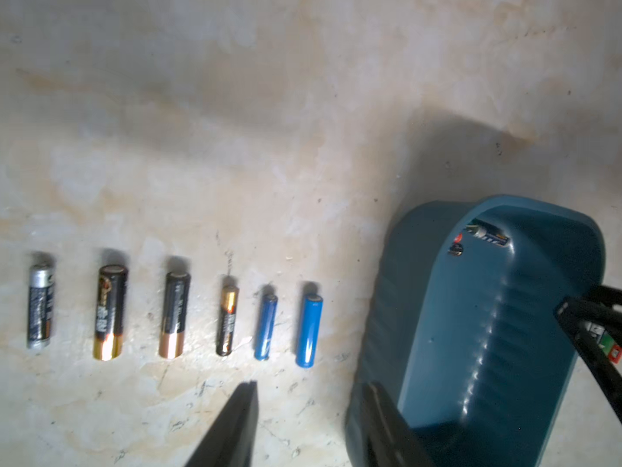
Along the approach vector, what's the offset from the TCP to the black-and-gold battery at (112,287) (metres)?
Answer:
The remaining forward travel before the fingers are even with the black-and-gold battery at (112,287) is 0.065 metres.
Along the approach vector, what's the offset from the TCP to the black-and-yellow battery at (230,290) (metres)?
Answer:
The remaining forward travel before the fingers are even with the black-and-yellow battery at (230,290) is 0.086 metres.
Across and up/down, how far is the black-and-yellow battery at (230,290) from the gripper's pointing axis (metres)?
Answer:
In the gripper frame, pointing the fingers straight at the black-and-yellow battery at (230,290) calls for a shift of 0.055 metres left and 0.026 metres down.
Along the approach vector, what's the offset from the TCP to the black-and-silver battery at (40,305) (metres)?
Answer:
The remaining forward travel before the fingers are even with the black-and-silver battery at (40,305) is 0.057 metres.
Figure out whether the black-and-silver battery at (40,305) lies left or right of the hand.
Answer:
Compared with the jaws, the black-and-silver battery at (40,305) is off to the left.
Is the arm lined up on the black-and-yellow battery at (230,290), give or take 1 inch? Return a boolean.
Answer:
false
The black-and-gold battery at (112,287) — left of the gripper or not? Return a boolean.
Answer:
true
